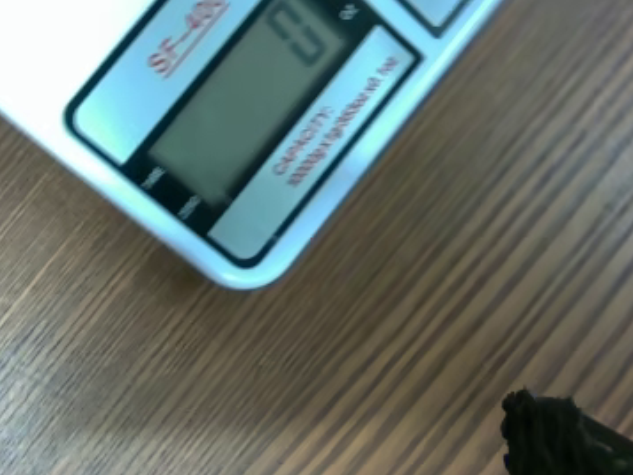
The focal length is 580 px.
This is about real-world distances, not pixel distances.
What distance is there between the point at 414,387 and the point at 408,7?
10.0 centimetres

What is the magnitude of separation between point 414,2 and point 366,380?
98mm

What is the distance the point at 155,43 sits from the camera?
0.122 m

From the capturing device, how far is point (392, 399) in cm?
16.3

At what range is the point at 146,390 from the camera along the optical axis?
14.9 centimetres

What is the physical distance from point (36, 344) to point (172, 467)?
0.048m

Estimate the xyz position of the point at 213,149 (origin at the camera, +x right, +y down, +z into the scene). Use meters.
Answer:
(-0.024, -0.020, 0.129)

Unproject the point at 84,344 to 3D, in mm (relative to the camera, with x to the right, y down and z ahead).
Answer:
(-60, 28, 144)

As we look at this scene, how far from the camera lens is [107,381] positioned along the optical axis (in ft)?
0.480

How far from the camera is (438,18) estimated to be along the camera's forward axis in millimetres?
142

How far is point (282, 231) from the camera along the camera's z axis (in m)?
0.137

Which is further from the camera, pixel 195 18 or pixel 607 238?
pixel 607 238

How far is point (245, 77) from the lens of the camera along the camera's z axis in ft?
0.424

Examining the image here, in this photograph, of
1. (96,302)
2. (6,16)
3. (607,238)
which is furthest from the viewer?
(607,238)

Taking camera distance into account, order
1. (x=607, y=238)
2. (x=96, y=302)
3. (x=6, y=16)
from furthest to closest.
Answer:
1. (x=607, y=238)
2. (x=96, y=302)
3. (x=6, y=16)

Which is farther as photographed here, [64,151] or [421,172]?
[421,172]

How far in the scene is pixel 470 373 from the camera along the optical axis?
0.549 feet

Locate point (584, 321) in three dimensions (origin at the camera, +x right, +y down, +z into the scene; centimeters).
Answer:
(7.6, 2.4, 17.4)

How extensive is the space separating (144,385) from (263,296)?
0.039 metres

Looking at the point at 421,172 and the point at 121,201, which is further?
the point at 421,172

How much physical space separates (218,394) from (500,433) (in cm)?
8.1

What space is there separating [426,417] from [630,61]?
0.383ft

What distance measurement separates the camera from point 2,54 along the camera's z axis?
11.4 cm
